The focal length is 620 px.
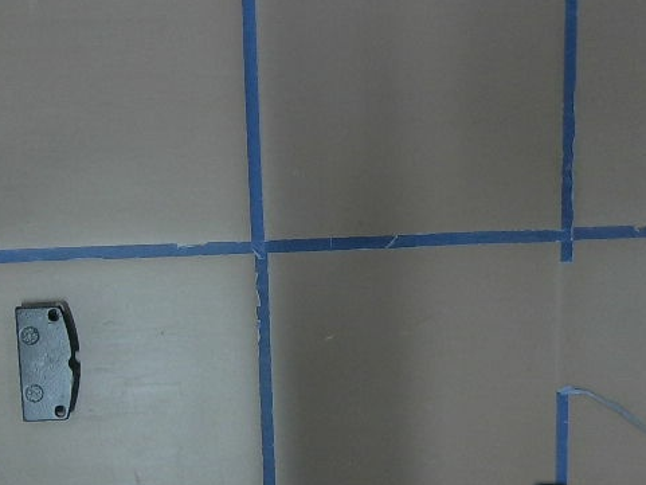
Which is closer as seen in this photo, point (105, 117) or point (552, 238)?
point (105, 117)

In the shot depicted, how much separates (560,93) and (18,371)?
1.548 feet

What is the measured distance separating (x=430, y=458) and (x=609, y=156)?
27.8 cm

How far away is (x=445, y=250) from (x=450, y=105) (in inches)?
4.38

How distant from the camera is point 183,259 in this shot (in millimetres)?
476

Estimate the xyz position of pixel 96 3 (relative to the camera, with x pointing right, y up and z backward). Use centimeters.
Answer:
(-16.7, 17.6, -45.9)

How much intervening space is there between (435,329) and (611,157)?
192 mm

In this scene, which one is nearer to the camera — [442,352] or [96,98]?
[96,98]

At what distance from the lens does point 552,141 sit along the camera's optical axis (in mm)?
499

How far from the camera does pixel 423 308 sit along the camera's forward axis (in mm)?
496

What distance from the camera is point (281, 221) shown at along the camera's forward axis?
482mm

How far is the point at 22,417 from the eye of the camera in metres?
0.469

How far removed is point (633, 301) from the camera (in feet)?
1.684

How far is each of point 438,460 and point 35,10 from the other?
465mm

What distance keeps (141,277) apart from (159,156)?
9.3 centimetres

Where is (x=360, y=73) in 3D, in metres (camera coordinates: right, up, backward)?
(0.028, 0.128, -0.482)

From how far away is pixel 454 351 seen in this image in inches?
19.72

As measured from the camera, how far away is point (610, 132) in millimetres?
504

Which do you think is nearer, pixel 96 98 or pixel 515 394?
pixel 96 98

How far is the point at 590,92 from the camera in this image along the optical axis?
500 millimetres

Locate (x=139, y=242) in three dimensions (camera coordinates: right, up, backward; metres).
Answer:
(-0.141, 0.000, -0.472)
